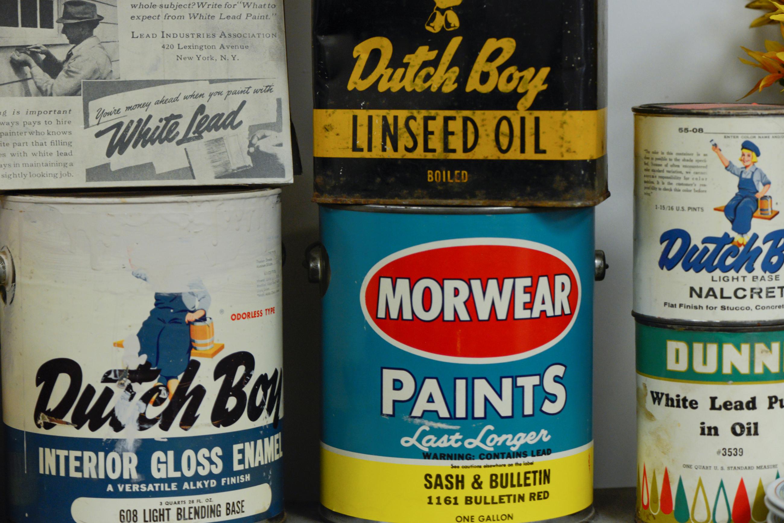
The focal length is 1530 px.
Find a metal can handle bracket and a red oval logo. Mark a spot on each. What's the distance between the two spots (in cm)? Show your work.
Metal can handle bracket: pixel (317, 265), depth: about 94.2 cm
Red oval logo: pixel (473, 299), depth: about 90.2 cm
Gap across the image: about 9.6 cm
Depth gap = 94.2 - 90.2 = 4.0 cm
Straight-line distance = sqrt(gap across the image^2 + depth gap^2) = sqrt(9.6^2 + 4.0^2) = 10.4 cm
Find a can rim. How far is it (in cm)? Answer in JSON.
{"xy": [443, 208], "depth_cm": 89.7}
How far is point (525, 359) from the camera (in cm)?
91.3
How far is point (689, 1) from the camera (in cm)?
105.0
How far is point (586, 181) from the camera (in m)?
0.897
